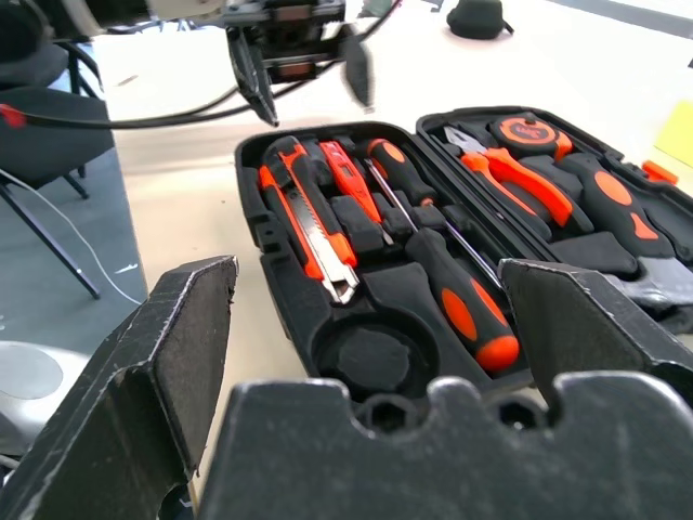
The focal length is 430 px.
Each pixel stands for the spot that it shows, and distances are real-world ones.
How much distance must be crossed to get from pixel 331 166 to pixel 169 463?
10.62 inches

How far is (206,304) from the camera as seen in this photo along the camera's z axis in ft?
0.263

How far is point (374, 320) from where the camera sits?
0.718ft

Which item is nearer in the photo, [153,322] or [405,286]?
[153,322]

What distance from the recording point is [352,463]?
0.043 metres

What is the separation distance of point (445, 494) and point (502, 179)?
12.47 inches

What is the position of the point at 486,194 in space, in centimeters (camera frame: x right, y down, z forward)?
(9.5, -4.0, 28.8)

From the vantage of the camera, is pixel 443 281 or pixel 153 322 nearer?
pixel 153 322

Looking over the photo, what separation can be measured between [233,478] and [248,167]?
11.66 inches

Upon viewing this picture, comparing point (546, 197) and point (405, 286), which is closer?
point (405, 286)

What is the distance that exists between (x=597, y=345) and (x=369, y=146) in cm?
30.1

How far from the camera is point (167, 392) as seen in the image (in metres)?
0.061

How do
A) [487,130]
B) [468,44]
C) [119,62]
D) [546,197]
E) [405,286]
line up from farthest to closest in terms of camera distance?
[468,44] → [119,62] → [487,130] → [546,197] → [405,286]

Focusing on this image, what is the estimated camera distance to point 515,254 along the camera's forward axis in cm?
24.9

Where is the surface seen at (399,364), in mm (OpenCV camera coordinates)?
(25, 51, 199)

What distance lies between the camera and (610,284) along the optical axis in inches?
2.87

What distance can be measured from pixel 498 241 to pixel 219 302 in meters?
0.208

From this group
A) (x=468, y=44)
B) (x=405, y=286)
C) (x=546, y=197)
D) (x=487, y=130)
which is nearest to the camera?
(x=405, y=286)

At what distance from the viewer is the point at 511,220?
26.7cm

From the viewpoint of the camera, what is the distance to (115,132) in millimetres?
382

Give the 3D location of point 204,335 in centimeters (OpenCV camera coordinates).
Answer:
(-2.5, 1.5, 7.8)

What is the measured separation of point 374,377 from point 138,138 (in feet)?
1.013

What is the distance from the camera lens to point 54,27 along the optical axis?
256mm
